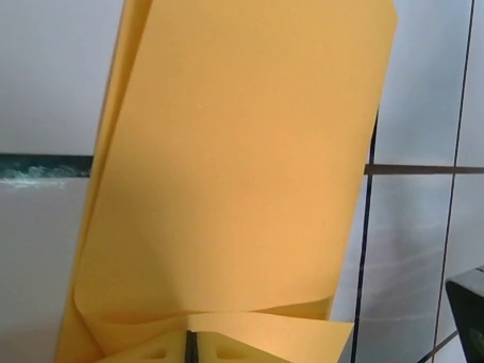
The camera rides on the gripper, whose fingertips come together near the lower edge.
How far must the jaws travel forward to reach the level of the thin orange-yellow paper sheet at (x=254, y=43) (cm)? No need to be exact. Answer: 4 cm
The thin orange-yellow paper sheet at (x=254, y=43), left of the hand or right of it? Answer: right
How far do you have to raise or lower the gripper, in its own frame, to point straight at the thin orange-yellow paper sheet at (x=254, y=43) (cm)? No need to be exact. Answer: up 6 cm
